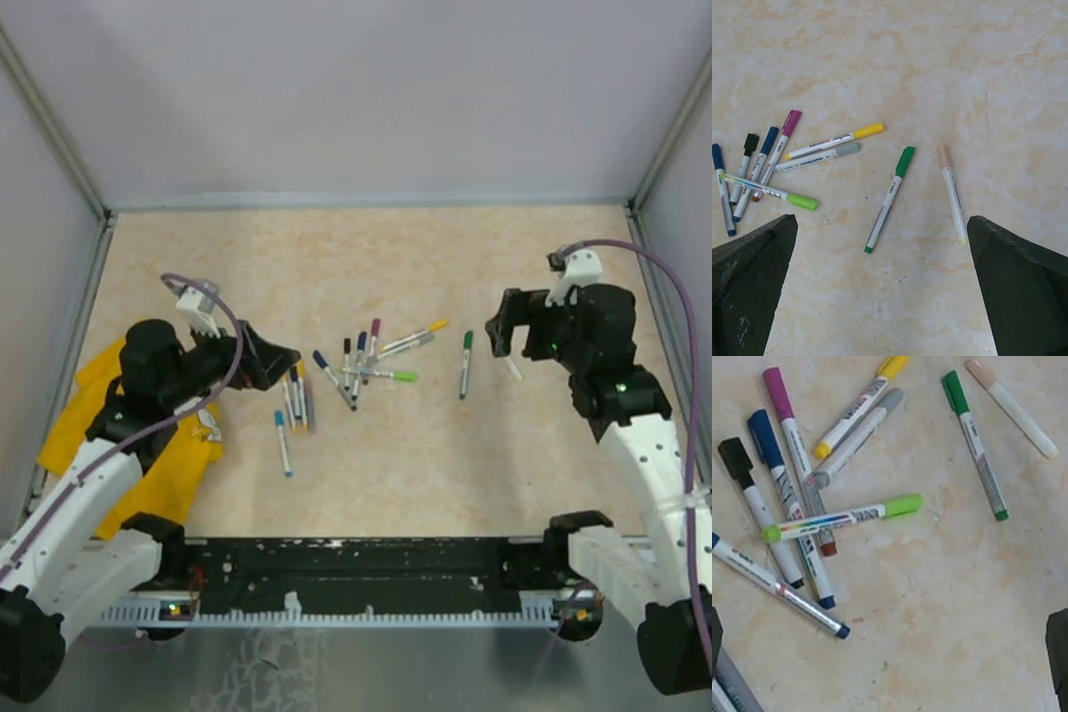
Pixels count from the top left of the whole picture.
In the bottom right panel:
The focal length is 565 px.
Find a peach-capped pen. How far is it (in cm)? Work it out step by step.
Position in the image: (1010, 407)
Edges: (970, 361), (1054, 456)
Span in the image = √((1054 − 970)² + (456 − 361)²) = 127 px
Actual span ≈ 12.2 cm
Distance from the camera = focal length × actual span / span in the image = 565 × 12.2 / 127 = 54.3 cm
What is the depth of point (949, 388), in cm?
49.5
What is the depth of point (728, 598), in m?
0.334
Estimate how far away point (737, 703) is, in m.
0.311
